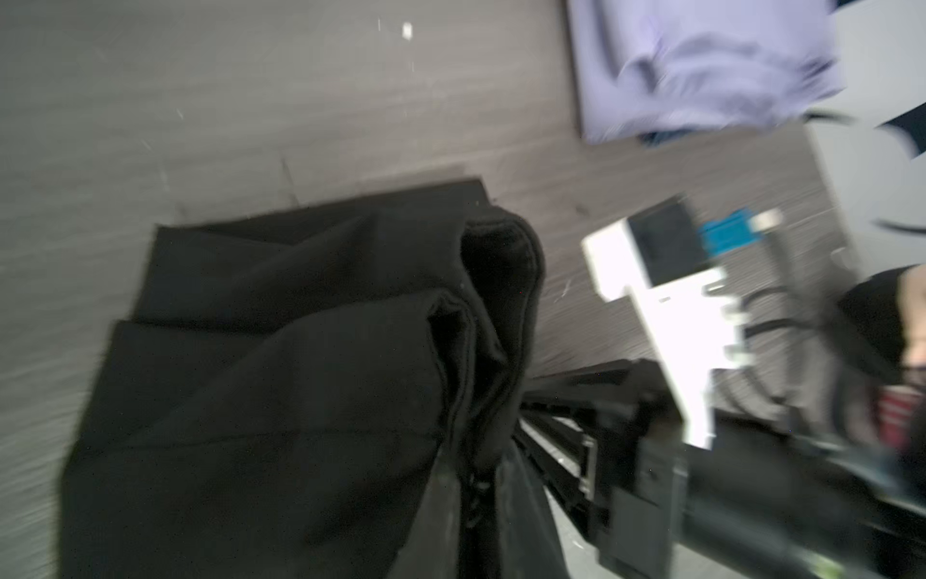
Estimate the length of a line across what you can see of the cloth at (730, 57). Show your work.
Real span ≈ 20.3 cm
Edge pixels: (576, 71), (833, 49)
Span in pixels = √((833 − 576)² + (71 − 49)²) = 258 px
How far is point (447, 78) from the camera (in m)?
0.239
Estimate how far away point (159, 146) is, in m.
0.187
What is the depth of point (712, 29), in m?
0.225
